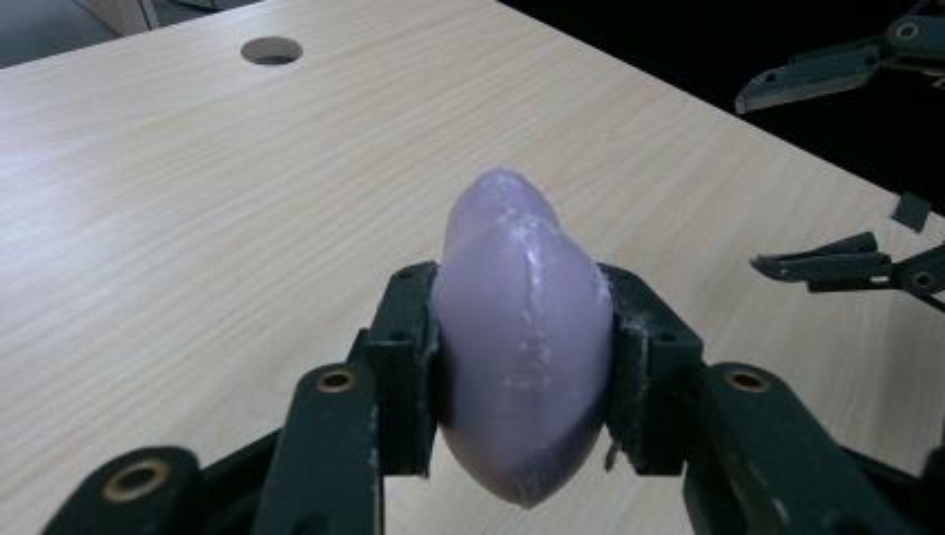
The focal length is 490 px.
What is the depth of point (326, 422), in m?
0.061
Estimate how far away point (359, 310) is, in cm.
25.7
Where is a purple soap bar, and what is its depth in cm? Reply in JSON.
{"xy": [522, 310], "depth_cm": 7.2}
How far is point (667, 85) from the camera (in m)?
0.474
